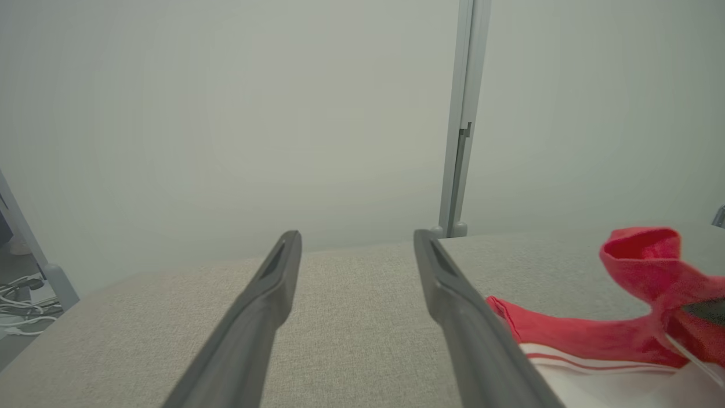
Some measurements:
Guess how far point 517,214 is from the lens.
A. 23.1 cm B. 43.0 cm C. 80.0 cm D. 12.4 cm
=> C
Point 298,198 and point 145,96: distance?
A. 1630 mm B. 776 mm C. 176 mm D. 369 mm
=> D
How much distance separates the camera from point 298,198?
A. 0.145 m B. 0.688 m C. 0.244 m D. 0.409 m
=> B
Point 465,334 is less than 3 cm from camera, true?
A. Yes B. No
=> B
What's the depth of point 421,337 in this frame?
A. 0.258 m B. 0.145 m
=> A
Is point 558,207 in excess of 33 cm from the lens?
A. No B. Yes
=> B
